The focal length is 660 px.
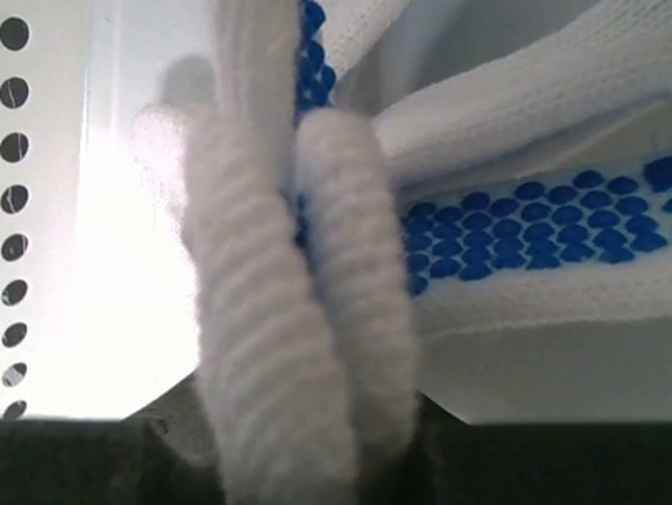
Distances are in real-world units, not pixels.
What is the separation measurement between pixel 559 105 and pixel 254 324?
2.46 inches

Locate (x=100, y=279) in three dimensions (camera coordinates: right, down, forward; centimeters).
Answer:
(-7.0, 0.8, 19.2)

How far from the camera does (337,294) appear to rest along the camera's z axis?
7.1cm

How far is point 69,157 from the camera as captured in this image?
0.18 meters

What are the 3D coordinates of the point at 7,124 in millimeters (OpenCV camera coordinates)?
(-85, -33, 164)

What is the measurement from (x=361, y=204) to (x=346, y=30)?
2.16 inches

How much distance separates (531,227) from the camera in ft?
0.34

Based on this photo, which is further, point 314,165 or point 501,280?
point 501,280

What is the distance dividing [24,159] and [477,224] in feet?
0.41

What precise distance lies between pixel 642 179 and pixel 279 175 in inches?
2.55

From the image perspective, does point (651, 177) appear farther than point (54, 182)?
No

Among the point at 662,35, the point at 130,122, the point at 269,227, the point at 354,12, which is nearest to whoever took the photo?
the point at 269,227

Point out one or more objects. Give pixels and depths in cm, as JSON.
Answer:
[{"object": "glove", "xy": [280, 320], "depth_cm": 6.5}]

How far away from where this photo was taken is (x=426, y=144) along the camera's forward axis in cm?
10.6

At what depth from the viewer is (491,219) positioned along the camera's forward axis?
0.349 ft

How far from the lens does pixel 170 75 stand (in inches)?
6.43

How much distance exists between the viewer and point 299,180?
74 mm

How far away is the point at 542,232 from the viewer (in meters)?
0.10
